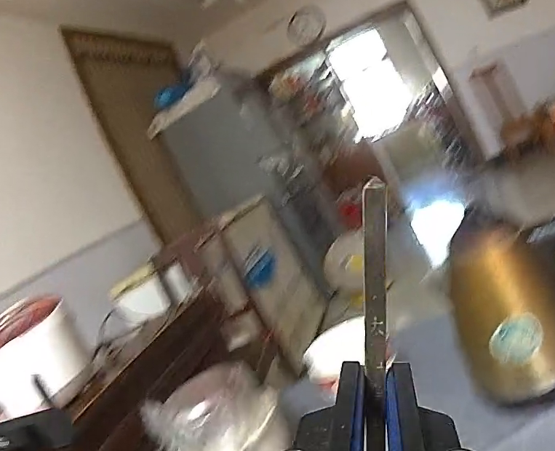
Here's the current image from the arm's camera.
1. What is the distance between the point at x=189, y=223 and the point at x=414, y=158, measured point to point? I need it in centimetres.
266
2. What's nearer the camera in this picture, the point at x=107, y=20 or the point at x=32, y=214?
point at x=32, y=214
3. The point at x=332, y=439 is how far from the camera? I need it in centimetres.
8
4. If I'm looking through this camera, how far away is the point at x=414, y=158? I need it in centimetres.
459
5. Give me the range from the camera to the point at x=177, y=336. I need it in centimetres.
94
